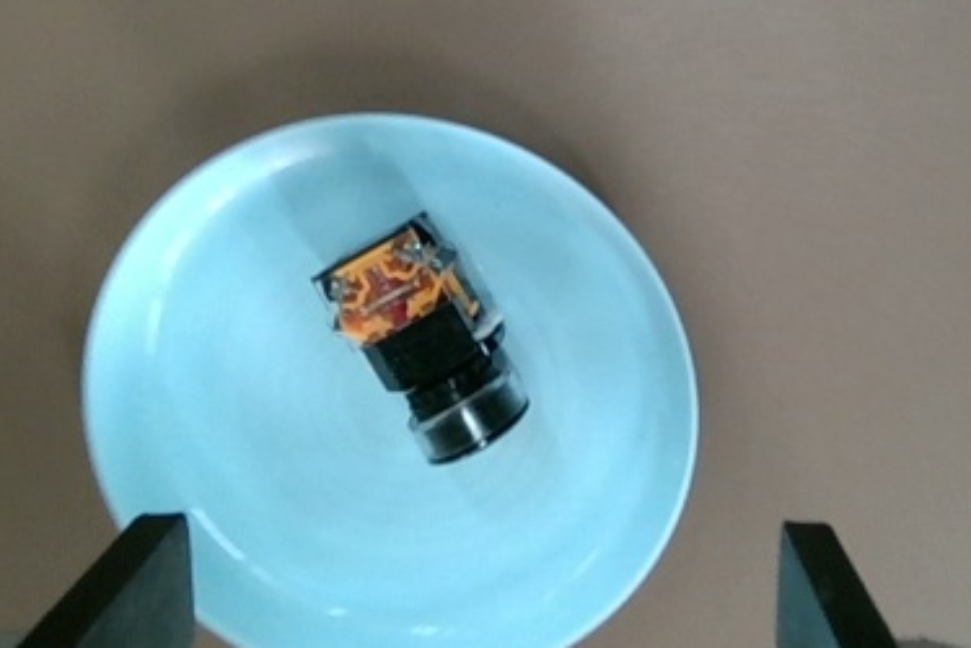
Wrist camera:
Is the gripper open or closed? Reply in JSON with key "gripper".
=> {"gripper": "open"}
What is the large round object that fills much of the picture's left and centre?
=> It is a light blue plate.
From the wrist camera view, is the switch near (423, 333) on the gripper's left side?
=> Yes.
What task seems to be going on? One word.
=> Grasping
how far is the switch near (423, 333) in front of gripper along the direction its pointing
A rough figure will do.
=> About 112 mm.
